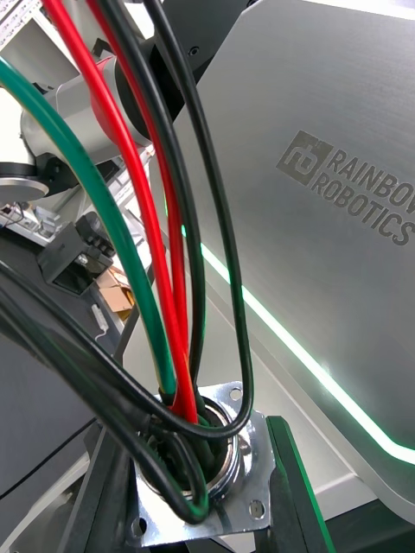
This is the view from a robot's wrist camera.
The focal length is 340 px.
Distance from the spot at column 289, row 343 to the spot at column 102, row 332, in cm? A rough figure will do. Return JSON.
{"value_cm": 281}
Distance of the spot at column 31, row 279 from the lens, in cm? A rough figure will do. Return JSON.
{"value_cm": 261}
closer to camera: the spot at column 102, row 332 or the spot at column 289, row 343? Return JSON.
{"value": "spot at column 289, row 343"}
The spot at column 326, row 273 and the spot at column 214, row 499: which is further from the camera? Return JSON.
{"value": "spot at column 326, row 273"}
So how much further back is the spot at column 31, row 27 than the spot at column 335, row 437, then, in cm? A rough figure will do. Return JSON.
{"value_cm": 182}
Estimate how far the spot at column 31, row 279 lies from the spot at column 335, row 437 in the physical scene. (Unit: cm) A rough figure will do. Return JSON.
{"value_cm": 286}
